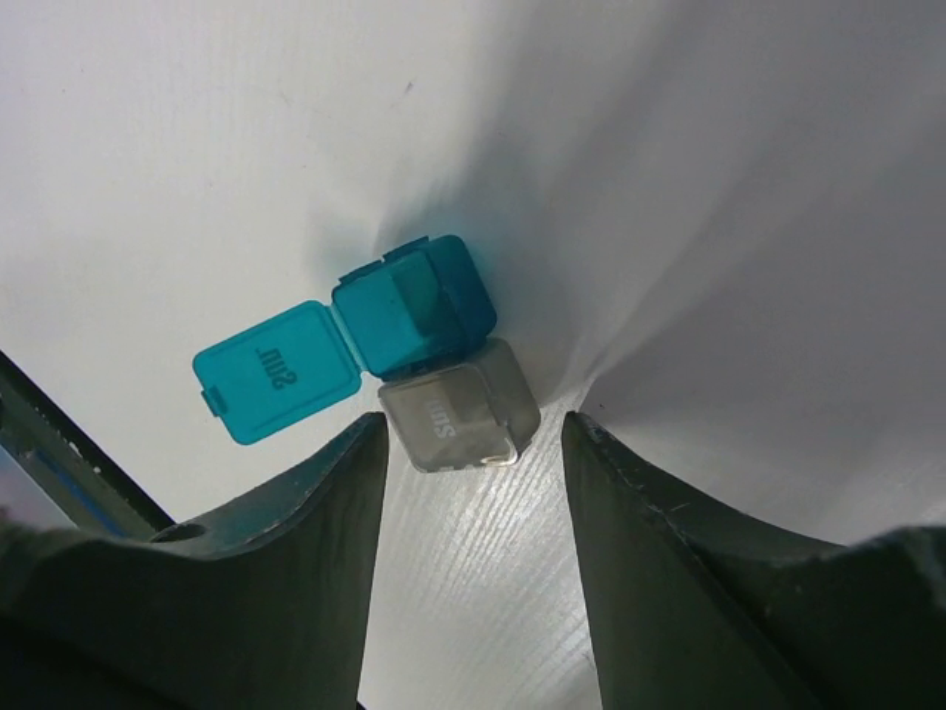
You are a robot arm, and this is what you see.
[request] Which way, and how far, should the hand shift sideways to be centered on the small teal-blue box at (408, 314), in inches?
[reply] The off-center distance of the small teal-blue box at (408, 314) from the gripper centerline is 0.6 inches to the left.
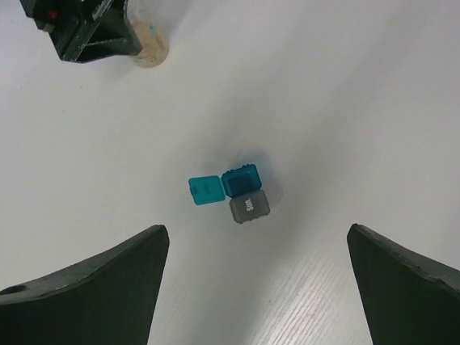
[request] Which way, and how far, should the hand shift sideways to be centered on the vial at (153, 39), in inches?
[reply] The off-center distance of the vial at (153, 39) from the gripper centerline is 4.6 inches to the left.
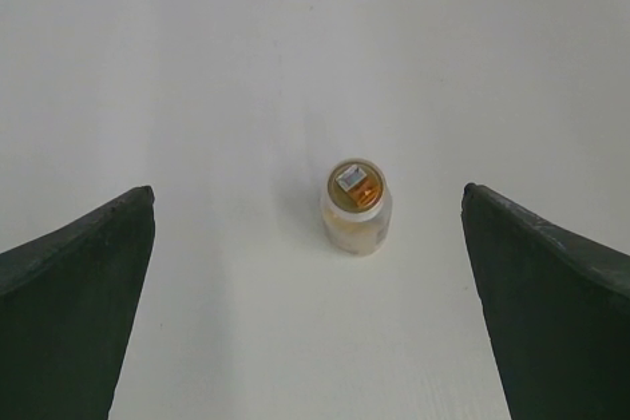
[request] Which way, and how far, should the hand shift sideways to be centered on the amber vial at (356, 194), in inches?
[reply] The off-center distance of the amber vial at (356, 194) from the gripper centerline is 1.1 inches to the right.
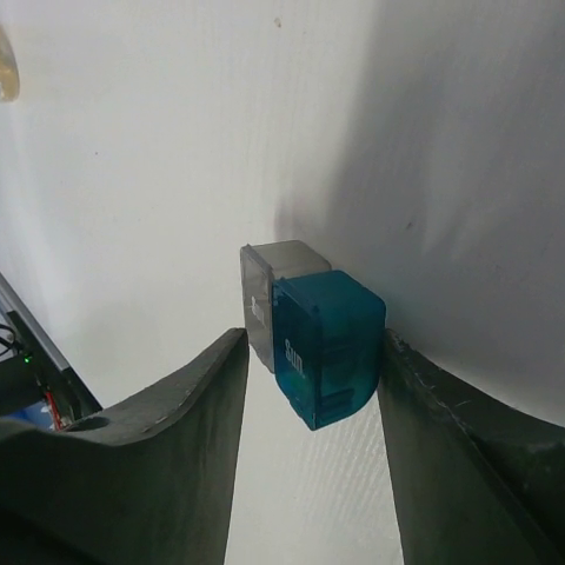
[request] Which way, and how far, should the hand shift sideways to be centered on the teal-blue box at (328, 320), in inches?
[reply] The off-center distance of the teal-blue box at (328, 320) from the gripper centerline is 0.2 inches to the right.
